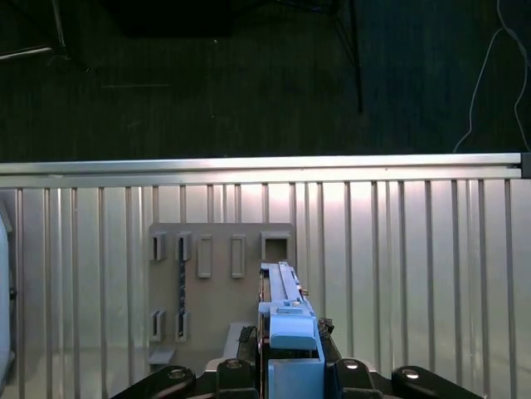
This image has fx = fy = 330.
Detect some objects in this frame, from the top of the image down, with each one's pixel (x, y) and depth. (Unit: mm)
1. gray plastic board: [204, 278], 462 mm
2. light blue plastic object: [293, 321], 139 mm

